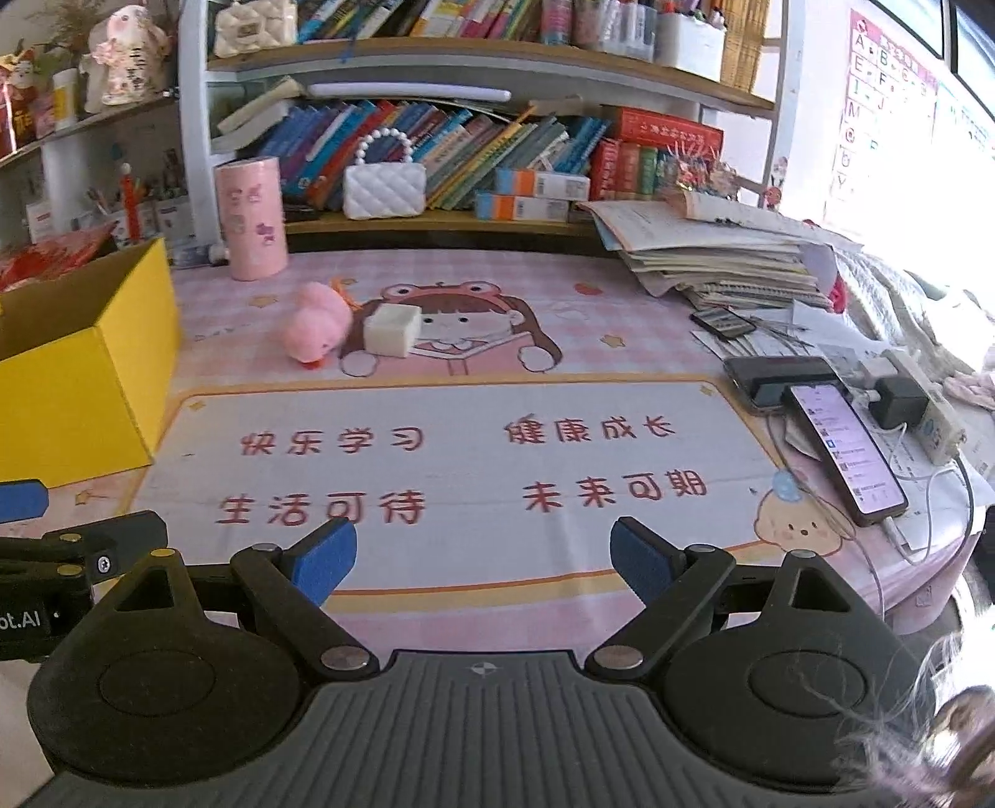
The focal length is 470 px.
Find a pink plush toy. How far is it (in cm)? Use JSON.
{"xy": [316, 329], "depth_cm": 37.6}
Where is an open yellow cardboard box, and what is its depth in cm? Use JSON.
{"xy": [81, 367], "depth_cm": 22.0}
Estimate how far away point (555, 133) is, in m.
0.65
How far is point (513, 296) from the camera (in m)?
0.54
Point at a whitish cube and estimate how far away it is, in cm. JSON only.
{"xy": [392, 329], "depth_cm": 40.4}
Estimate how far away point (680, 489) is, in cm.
30.4
